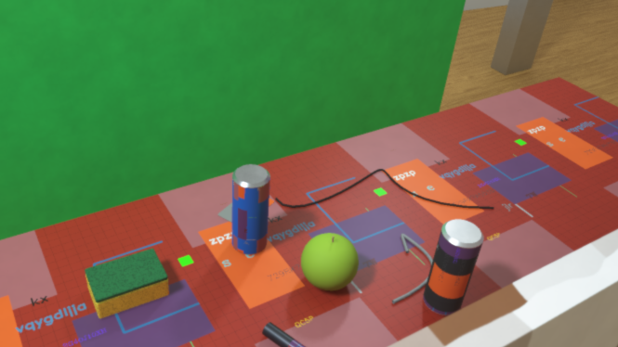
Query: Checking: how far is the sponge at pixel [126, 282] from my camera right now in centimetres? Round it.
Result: 76
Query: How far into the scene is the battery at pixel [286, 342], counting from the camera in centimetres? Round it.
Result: 73
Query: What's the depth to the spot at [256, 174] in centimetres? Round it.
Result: 81
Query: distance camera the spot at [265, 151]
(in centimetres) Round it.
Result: 155
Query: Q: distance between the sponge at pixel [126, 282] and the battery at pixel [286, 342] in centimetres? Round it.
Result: 22
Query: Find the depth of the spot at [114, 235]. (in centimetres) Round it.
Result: 89
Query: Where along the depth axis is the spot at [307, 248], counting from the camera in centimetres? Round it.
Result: 81
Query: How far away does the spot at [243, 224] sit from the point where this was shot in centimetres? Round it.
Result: 84
